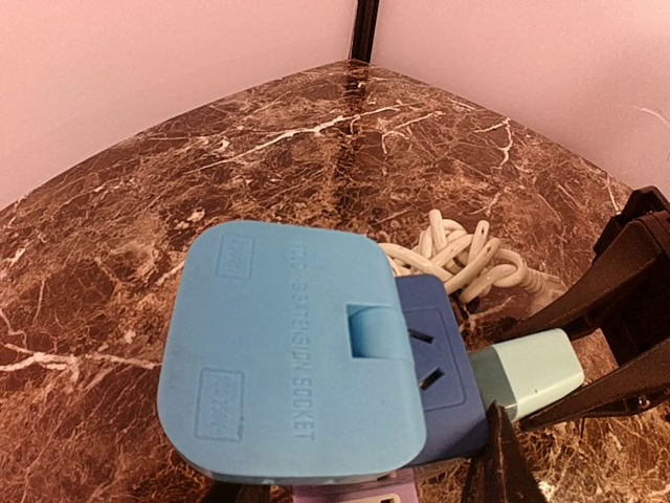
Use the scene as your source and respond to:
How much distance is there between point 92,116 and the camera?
0.307m

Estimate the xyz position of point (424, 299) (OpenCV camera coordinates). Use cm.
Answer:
(2.9, 1.4, 10.3)

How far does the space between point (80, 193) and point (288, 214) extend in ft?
0.642

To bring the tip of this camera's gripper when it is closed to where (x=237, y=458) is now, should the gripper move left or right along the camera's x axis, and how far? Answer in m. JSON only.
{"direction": "left", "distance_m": 0.018}

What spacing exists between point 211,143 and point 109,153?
0.113 meters

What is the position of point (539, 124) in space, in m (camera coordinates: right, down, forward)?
(0.359, -0.216, 0.505)

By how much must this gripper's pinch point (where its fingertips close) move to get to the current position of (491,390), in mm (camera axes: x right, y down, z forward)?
(49, -12, 5)

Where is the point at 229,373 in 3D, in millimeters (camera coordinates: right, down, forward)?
(-18, 23, 64)

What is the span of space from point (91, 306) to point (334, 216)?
0.610ft

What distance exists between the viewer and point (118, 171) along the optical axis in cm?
29.6

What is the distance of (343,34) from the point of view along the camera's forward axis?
541 mm

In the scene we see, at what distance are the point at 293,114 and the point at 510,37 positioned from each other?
395 millimetres

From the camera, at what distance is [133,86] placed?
0.326 metres

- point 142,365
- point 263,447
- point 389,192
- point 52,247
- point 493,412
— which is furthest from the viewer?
point 389,192

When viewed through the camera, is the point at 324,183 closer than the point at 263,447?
No

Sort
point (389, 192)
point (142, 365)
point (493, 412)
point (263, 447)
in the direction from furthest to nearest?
point (389, 192) → point (142, 365) → point (493, 412) → point (263, 447)

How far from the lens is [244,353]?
6.7 cm

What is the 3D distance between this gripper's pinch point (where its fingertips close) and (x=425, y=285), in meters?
0.054

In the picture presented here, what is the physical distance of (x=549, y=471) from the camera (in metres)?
0.148

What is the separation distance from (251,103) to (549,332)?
0.405m

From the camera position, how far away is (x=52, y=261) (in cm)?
21.6

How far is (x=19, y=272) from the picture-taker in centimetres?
20.4

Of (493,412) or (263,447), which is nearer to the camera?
(263,447)

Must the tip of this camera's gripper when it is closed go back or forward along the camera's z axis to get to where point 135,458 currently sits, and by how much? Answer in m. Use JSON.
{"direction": "forward", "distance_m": 0.048}

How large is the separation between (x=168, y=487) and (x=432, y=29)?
2.318 feet

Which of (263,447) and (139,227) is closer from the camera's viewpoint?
(263,447)

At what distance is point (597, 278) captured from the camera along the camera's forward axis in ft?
0.362
